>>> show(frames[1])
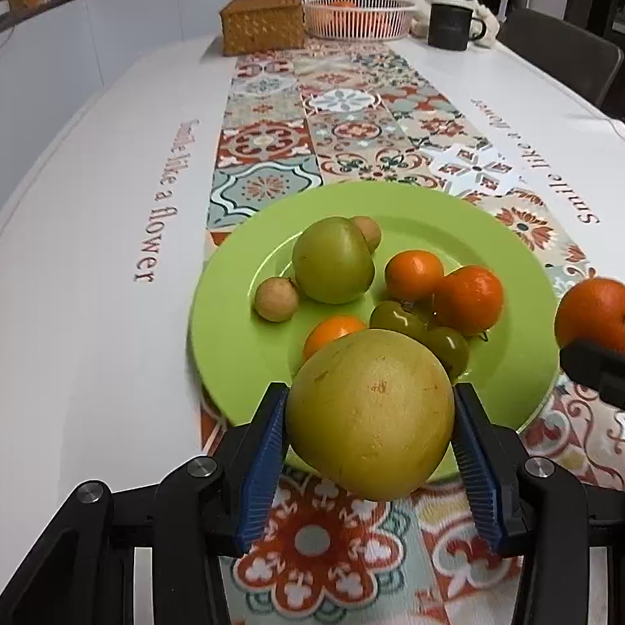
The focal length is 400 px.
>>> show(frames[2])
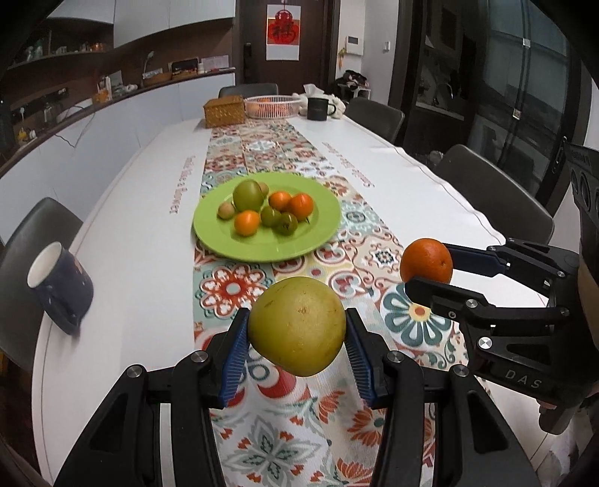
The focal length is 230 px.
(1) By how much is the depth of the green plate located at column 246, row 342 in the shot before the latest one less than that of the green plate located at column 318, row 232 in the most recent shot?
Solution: 0.094 metres.
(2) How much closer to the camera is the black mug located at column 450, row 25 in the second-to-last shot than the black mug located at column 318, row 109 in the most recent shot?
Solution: 0.138 metres.
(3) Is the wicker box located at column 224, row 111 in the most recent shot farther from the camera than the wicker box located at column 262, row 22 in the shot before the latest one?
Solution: Yes.
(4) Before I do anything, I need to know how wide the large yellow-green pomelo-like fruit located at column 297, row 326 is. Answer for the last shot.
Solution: About 0.044 metres.
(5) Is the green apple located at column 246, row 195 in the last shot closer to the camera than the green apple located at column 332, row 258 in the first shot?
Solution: No.
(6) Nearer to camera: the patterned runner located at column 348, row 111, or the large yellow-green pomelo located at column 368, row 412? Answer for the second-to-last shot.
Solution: The large yellow-green pomelo.
